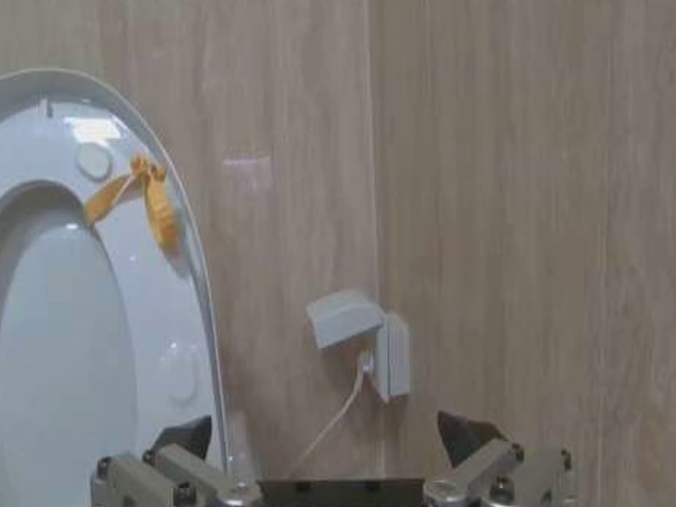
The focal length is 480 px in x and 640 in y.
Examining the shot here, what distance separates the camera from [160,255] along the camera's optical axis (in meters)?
0.511

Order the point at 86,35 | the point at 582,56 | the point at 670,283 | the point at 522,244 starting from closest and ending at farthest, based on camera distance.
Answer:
the point at 670,283, the point at 582,56, the point at 522,244, the point at 86,35

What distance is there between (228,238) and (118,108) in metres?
0.286

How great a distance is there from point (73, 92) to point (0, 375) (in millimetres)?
266

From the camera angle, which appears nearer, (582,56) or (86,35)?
(582,56)

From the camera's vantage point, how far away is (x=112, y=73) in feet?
2.541

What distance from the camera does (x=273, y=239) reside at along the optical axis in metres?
0.822

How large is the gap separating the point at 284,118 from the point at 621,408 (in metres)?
0.611

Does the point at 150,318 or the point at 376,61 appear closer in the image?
the point at 150,318

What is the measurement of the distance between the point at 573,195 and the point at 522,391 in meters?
0.155

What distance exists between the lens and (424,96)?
2.102ft

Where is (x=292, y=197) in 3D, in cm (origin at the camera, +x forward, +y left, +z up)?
(82.5, 8.2, 7.2)

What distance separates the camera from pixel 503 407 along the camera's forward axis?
1.640 feet

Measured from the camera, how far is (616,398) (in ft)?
1.189

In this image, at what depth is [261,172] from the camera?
2.683 ft

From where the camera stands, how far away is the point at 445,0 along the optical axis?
22.97 inches

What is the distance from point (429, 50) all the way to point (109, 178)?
0.407 meters

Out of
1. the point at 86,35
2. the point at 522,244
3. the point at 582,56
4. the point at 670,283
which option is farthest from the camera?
the point at 86,35

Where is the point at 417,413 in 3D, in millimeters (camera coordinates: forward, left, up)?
(694, -115, -176)

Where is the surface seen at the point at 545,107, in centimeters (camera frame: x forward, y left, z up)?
(42.9, -18.0, 9.5)

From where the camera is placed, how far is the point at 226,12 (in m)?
0.802

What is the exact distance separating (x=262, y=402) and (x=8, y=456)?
0.398 metres

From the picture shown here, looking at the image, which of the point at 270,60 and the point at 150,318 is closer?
the point at 150,318
